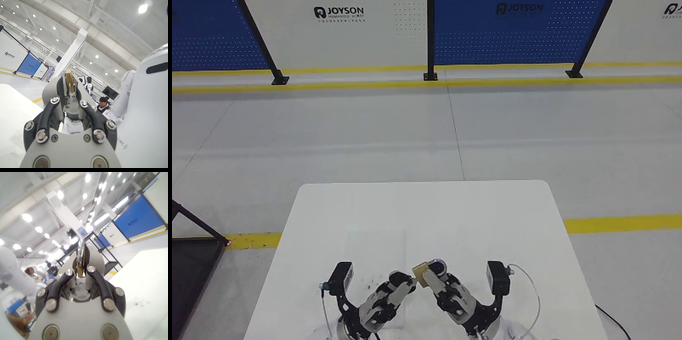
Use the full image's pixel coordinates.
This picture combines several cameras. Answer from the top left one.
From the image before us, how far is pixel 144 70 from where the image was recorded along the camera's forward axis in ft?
0.89

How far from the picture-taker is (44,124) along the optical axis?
0.203 ft

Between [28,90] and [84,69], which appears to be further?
[84,69]

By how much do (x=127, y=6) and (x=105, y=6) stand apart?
676 millimetres

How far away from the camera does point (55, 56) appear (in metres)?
5.67

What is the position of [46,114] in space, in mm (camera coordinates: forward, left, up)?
(70, 36, -30)

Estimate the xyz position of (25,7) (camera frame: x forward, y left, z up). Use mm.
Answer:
(3621, 3305, 4467)

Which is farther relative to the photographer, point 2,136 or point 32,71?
point 32,71

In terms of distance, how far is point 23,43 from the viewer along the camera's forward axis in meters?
4.81

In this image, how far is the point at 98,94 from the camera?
594.7 cm

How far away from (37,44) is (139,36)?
19.657ft

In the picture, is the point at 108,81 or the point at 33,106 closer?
the point at 33,106

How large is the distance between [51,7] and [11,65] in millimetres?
3250

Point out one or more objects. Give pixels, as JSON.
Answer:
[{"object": "key", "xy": [69, 77]}]

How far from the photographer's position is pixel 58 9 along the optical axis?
3.27m

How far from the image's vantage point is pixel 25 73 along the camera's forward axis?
11.187 feet

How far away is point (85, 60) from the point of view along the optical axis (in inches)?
232.31

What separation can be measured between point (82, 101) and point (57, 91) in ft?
0.12
